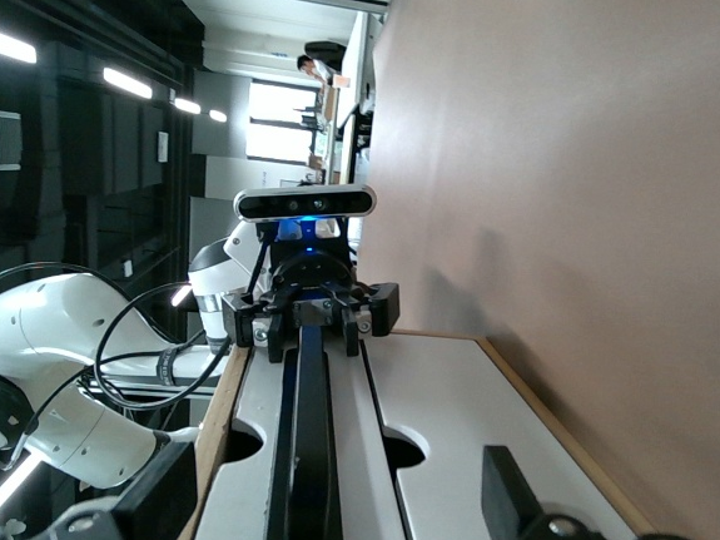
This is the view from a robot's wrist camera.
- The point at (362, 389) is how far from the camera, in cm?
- Approximately 29.1 cm.
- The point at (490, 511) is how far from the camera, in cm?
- Approximately 13.6 cm.
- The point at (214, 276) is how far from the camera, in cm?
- Approximately 54.7 cm.
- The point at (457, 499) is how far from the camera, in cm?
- Approximately 20.4 cm.
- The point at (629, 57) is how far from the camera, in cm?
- Approximately 25.7 cm.
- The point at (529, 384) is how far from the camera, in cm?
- Approximately 33.4 cm.
